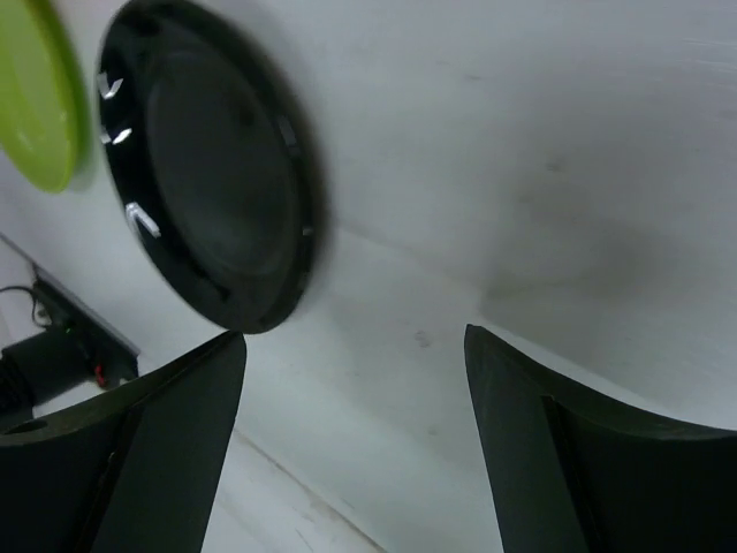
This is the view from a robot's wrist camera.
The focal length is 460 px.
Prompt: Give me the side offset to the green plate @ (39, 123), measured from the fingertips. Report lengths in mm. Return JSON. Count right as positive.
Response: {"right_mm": -214}

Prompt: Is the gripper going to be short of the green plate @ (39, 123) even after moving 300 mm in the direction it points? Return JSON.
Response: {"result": false}

